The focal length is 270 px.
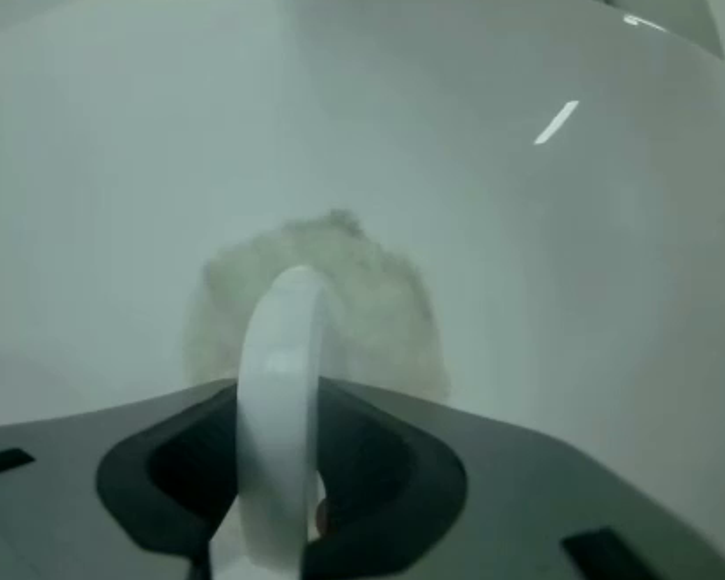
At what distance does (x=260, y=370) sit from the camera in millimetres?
95

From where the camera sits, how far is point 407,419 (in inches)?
3.19

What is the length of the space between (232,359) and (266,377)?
0.037 metres

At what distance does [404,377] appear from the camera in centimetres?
14.4

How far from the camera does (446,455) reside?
0.214 ft

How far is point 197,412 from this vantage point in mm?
71

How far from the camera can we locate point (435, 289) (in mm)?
138

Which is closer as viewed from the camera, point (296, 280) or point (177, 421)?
point (177, 421)

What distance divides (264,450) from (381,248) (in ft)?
0.337

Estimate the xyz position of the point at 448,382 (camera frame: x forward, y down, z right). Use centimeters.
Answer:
(14.1, 4.8, 4.6)

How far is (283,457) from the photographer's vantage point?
9.3cm

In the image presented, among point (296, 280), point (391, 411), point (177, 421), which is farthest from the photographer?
point (296, 280)

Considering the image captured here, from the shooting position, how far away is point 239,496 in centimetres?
9.1

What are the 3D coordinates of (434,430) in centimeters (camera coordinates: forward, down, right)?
(7.6, 4.0, 2.2)

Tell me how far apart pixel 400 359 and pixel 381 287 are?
40 millimetres

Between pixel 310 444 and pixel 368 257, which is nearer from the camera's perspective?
pixel 310 444

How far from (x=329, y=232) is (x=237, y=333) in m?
0.069

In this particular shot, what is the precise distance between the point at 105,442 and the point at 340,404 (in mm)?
73

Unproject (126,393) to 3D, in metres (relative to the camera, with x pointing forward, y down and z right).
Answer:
(0.110, 0.065, -0.128)

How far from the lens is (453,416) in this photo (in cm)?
8.4

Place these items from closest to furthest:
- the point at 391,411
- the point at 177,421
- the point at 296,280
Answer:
the point at 177,421 < the point at 391,411 < the point at 296,280

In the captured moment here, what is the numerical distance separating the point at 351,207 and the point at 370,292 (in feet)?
0.145

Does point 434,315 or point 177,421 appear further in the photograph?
point 434,315
